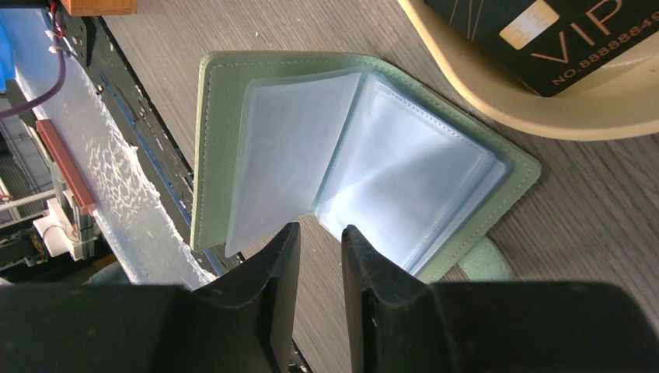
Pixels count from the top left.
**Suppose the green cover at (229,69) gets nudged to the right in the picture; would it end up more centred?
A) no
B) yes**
B

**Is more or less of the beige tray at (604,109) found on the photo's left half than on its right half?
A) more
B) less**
B

